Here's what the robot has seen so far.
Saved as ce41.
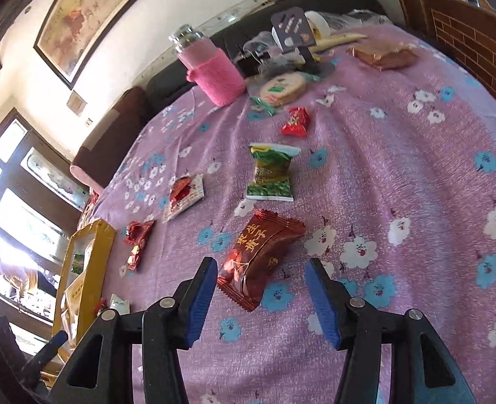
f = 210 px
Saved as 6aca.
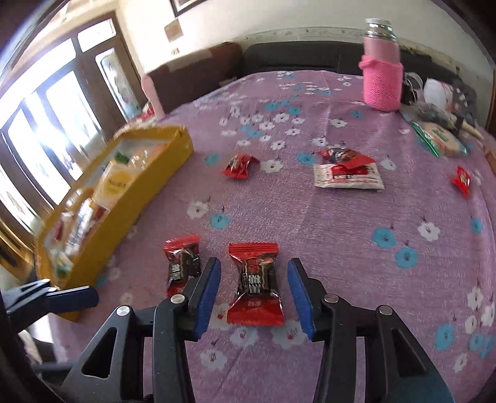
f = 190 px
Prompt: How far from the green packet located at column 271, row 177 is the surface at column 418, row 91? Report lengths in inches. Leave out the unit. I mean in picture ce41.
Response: 8.0

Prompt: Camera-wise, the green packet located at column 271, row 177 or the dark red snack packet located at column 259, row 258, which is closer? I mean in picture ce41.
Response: dark red snack packet

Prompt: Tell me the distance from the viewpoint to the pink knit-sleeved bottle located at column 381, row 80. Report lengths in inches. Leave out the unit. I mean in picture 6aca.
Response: 8.4

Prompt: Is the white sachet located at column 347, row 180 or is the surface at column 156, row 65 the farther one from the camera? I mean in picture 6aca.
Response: surface at column 156, row 65

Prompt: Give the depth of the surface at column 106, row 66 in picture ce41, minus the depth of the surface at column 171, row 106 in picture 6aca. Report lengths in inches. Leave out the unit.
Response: 9.0

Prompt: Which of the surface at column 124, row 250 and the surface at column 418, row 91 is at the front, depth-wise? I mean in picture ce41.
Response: surface at column 418, row 91

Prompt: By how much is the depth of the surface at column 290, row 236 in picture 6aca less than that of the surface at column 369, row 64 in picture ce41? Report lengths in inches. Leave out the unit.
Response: 2.6

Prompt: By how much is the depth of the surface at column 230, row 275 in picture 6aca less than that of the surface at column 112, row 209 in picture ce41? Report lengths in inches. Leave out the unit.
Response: 11.1

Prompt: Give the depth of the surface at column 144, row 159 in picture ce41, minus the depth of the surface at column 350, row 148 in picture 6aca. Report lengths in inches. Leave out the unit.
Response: 11.3

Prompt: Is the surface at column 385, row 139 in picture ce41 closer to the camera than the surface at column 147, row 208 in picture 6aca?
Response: yes

